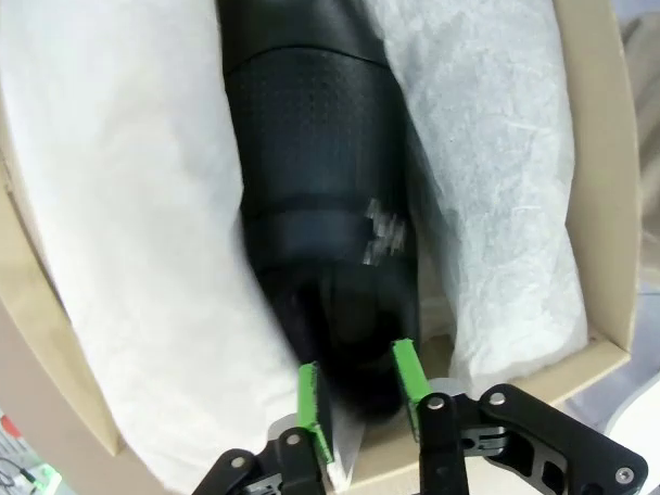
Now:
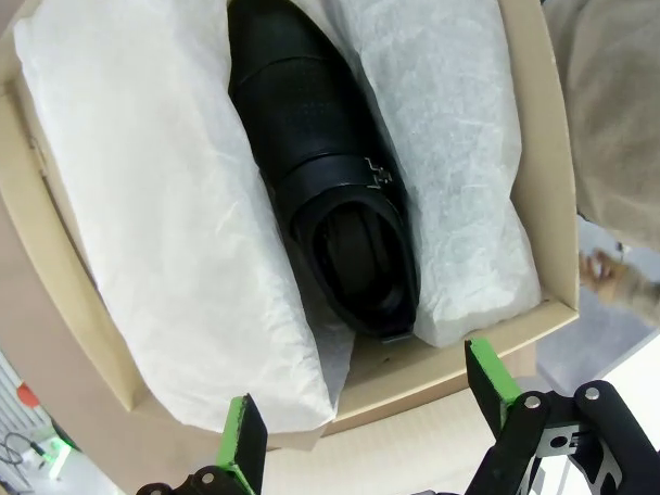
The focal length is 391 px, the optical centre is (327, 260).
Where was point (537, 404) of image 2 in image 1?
on the gripper
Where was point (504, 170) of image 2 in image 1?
[560, 188]
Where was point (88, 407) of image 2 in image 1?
[74, 445]
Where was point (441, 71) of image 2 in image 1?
[484, 60]
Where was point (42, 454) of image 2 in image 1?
[33, 481]
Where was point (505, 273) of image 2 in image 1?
[555, 312]
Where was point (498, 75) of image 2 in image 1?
[552, 69]
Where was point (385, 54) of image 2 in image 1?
[414, 43]
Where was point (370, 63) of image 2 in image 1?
[396, 54]
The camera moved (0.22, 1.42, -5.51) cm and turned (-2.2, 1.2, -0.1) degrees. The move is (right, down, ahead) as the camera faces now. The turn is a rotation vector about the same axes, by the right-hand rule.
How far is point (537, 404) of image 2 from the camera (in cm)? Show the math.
In image 1: it moves with the camera, so can't triangulate
Depth ≈ 9.4 cm
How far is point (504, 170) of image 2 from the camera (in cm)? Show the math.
In image 1: (560, 188)
Lens distortion: too large to triangulate
Depth ≈ 23.2 cm
